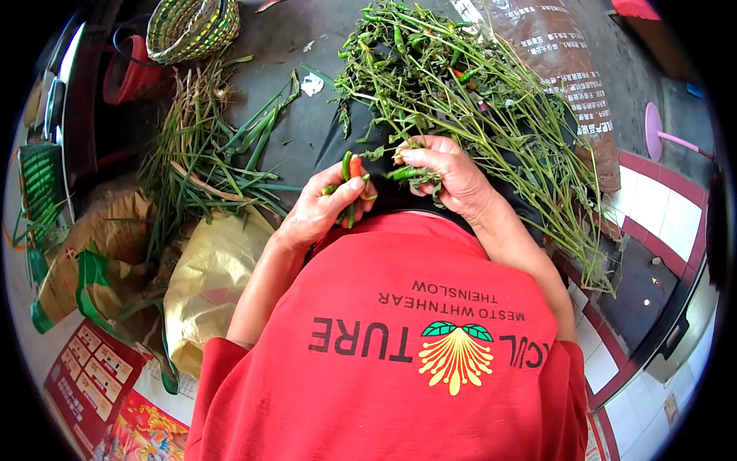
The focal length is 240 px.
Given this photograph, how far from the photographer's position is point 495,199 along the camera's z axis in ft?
0.762

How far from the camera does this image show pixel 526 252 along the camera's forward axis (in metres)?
0.233

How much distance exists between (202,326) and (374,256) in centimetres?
39.5

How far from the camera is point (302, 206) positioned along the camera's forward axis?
0.817ft

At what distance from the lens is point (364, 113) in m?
0.263

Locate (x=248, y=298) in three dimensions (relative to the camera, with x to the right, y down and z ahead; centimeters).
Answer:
(-15.3, 8.5, 27.2)

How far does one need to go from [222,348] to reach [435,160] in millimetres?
308

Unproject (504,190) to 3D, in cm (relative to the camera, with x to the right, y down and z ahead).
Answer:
(19.1, -5.8, 28.2)

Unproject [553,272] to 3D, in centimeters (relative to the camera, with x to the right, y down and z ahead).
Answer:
(23.6, 4.9, 22.5)

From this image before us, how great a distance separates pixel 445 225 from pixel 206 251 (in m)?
0.642

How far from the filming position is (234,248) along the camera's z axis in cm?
62.2

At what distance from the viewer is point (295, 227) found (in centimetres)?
25.2

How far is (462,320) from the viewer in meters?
0.161

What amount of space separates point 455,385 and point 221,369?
0.215m

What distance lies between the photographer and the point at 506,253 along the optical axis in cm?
24.6

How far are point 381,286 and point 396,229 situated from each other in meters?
0.103

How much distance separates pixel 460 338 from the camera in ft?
0.494
